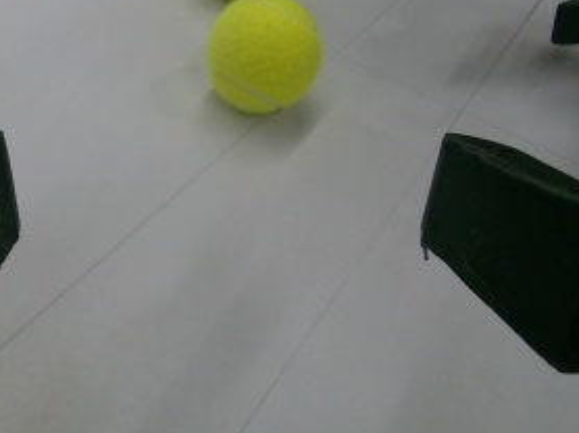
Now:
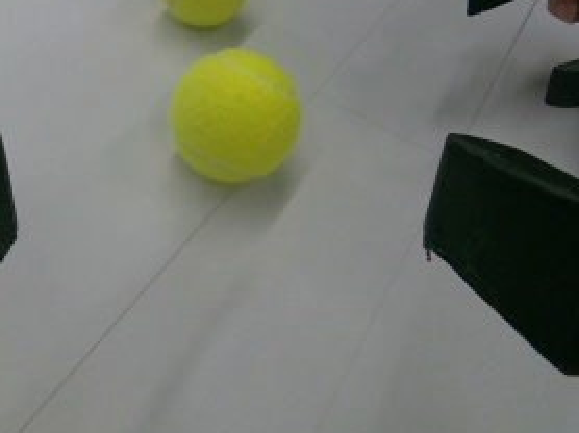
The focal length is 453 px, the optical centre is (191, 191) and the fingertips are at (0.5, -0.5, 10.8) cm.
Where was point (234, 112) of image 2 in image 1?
[263, 38]
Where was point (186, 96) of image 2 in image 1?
[221, 28]
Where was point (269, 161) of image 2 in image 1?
[293, 88]
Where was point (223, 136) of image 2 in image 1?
[253, 59]
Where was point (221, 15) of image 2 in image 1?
out of view
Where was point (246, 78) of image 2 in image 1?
[275, 10]
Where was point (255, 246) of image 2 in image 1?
[277, 166]
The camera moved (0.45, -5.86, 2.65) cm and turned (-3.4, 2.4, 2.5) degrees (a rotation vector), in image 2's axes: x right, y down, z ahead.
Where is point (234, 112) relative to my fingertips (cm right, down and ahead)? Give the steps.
Match in image 1: (263, 38)
Lens distortion: small
Without the rotation = (263, 38) rotated by (3.4, -2.4, -2.5) degrees = (238, 6)
Disparity in y = 6 − 112 = -106 px
Pixels from centre = 6 − 191 = -185 px
Depth = (focal length × move down − pixels from centre × move ahead) ÷ disparity = (453 × (-5.86) − (-185) × 2.65) ÷ (-106) = (-2654.58 − (-490.25)) ÷ (-106) = -2164.33 ÷ (-106) = 20.4 cm
Right of the camera = (x − centre x) × depth ÷ focal length = (234 − 191) × 20.4 ÷ 453 = 1.9 cm
Down from the camera = (y − centre y) × depth ÷ focal length = (112 − 191) × 20.4 ÷ 453 = -3.6 cm
Offset = (right, down, depth) − fingertips = (1.9, -3.6, 20.4) − (0.5, -0.5, 10.8) = (1.4, -3.1, 9.6) cm
Between the fingers? no
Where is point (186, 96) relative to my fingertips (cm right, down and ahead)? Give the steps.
Match in image 1: (221, 28)
Lens distortion: small
Without the rotation = (221, 28) rotated by (3.4, -2.4, -2.5) degrees = (195, -4)
Disparity in y = -4 − 96 = -100 px
Pixels from centre = -4 − 191 = -195 px
Depth = (focal length × move down − pixels from centre × move ahead) ÷ disparity = (453 × (-5.86) − (-195) × 2.65) ÷ (-100) = (-2654.58 − (-516.75)) ÷ (-100) = -2137.83 ÷ (-100) = 21.4 cm
Right of the camera = (x − centre x) × depth ÷ focal length = (186 − 191) × 21.4 ÷ 453 = -0.2 cm
Down from the camera = (y − centre y) × depth ÷ focal length = (96 − 191) × 21.4 ÷ 453 = -4.5 cm
Offset = (right, down, depth) − fingertips = (-0.2, -4.5, 21.4) − (0.5, -0.5, 10.8) = (-0.7, -4.0, 10.6) cm
Between the fingers? no
